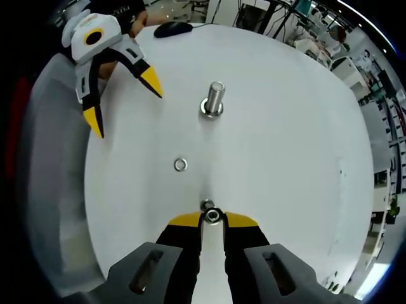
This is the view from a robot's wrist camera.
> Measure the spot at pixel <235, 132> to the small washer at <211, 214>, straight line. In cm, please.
13.5 cm
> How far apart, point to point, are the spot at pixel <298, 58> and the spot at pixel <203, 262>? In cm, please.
62.7 cm
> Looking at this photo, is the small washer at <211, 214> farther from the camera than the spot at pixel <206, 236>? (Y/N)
N
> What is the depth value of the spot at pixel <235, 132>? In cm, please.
20.9 cm
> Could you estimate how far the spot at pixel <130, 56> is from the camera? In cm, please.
13.0 cm
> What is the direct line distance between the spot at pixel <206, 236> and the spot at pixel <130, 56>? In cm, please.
28.9 cm
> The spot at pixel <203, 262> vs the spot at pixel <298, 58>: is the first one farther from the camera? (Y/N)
N
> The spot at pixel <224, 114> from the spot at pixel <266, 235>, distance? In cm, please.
21.7 cm
